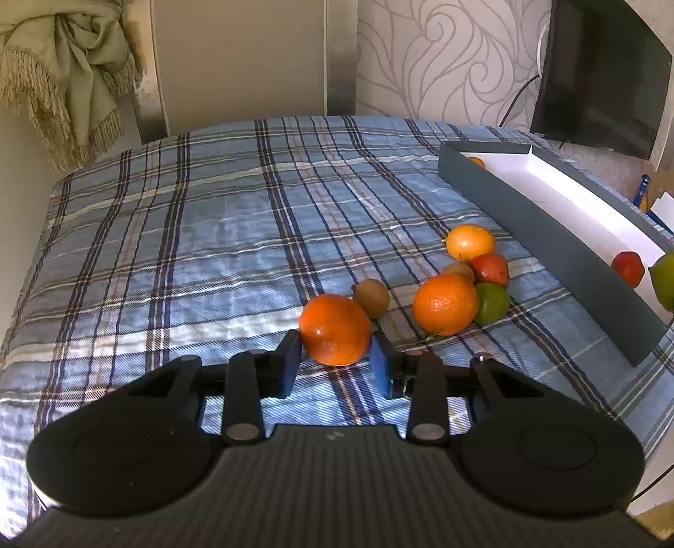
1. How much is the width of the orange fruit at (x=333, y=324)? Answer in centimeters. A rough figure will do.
3cm
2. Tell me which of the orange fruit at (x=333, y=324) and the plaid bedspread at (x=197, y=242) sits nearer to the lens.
the orange fruit
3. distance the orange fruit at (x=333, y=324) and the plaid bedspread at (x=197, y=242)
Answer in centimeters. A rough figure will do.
16cm
